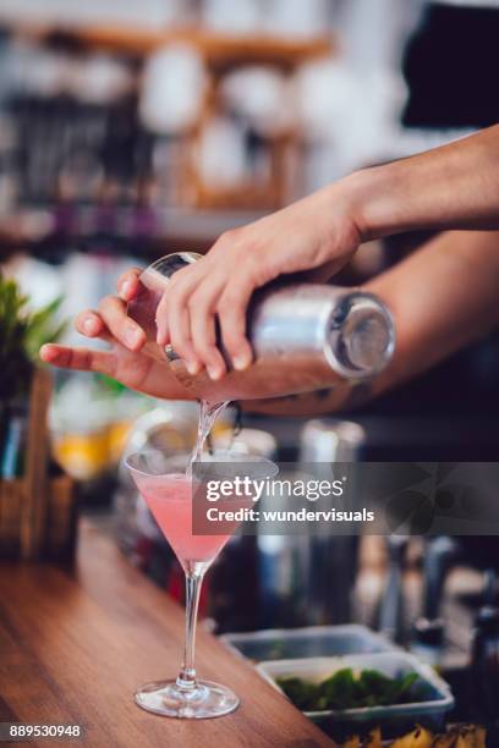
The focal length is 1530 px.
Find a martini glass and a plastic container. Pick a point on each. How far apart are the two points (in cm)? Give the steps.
Martini glass: pixel (195, 564), depth ≈ 107.6 cm
Plastic container: pixel (369, 714), depth ≈ 107.7 cm
Gap across the image ≈ 16.2 cm
Depth gap = 107.7 − 107.6 = 0.1 cm
Total distance = √(gap across the image² + depth gap²) = √(16.2² + 0.1²) = 16.2 cm
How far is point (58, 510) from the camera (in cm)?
135.8
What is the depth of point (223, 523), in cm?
105.2
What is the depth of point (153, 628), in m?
1.187
